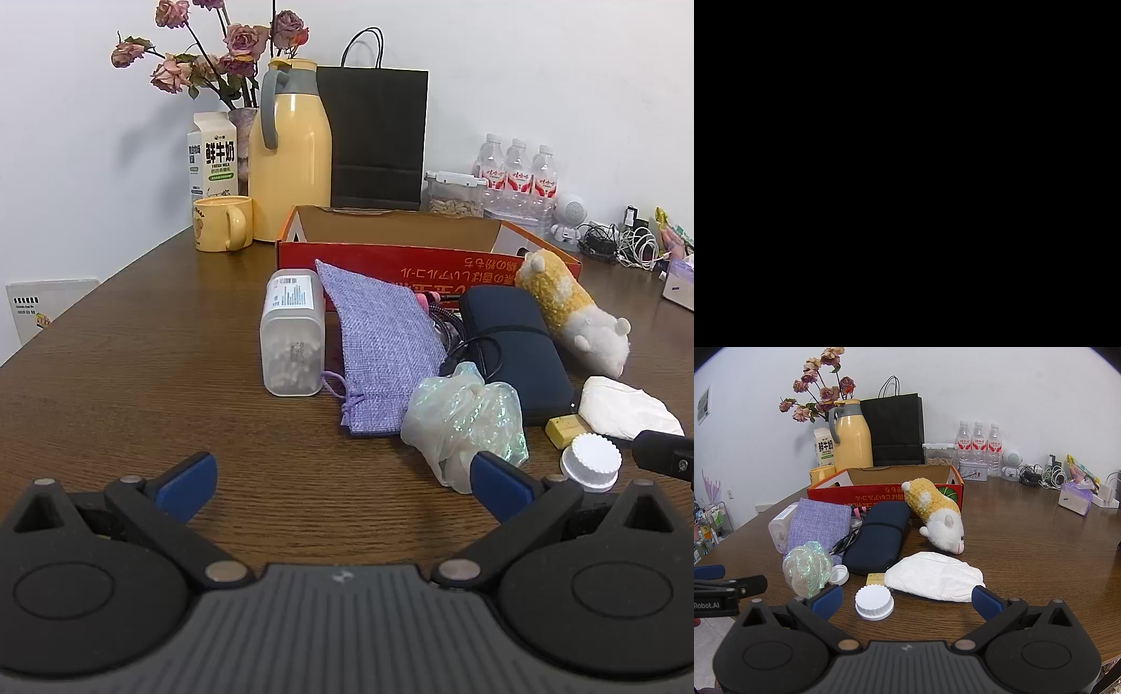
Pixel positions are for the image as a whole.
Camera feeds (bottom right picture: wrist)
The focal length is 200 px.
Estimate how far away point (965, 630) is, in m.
0.17
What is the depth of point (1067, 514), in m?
0.41
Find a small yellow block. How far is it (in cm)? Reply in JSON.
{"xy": [876, 578], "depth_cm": 22.6}
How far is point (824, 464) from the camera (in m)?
0.71
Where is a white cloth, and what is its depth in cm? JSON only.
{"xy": [934, 580], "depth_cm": 21.7}
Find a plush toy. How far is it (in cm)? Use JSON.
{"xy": [938, 517], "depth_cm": 27.1}
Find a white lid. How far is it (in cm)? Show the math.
Location: (874, 603)
Edges: (855, 602), (894, 602)
Apparent span = 894 - 855 = 39 px
True span: about 4.0 cm
Distance = focal length * true span / apparent span = 200 * 4.0 / 39 = 20.5 cm
